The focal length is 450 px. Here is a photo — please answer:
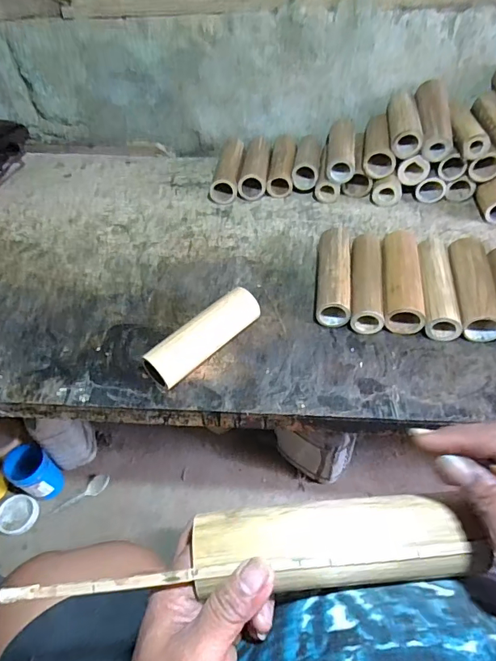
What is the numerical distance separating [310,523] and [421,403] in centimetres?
36.0

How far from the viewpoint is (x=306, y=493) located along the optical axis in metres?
1.037

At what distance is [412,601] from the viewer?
26.5 centimetres

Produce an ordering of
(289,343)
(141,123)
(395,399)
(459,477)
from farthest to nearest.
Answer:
1. (141,123)
2. (289,343)
3. (395,399)
4. (459,477)

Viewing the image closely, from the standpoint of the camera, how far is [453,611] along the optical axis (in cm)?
25.4

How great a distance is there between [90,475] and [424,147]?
1031 millimetres

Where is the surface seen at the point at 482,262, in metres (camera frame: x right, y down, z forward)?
(0.357, -0.103, 0.682)

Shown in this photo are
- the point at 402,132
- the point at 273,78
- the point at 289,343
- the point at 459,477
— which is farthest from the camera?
the point at 273,78

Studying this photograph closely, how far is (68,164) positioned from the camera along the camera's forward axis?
1.029 metres

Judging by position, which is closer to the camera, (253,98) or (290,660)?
(290,660)

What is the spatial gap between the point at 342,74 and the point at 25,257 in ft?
2.350

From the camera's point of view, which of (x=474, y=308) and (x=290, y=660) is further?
(x=474, y=308)

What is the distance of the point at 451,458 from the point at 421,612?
0.299ft

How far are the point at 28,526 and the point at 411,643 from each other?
3.377 feet

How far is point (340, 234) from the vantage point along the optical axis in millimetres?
734

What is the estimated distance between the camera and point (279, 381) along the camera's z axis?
0.614m

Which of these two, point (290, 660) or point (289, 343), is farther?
point (289, 343)

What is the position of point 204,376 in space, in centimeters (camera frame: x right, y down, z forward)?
(-6.1, 6.5, 62.7)

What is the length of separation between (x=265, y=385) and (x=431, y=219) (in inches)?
19.29

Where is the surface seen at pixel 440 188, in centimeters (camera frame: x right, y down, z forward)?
(37.5, -27.7, 87.1)

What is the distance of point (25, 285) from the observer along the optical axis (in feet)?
2.494

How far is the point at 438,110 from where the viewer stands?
82.2cm

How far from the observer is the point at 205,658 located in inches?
9.17
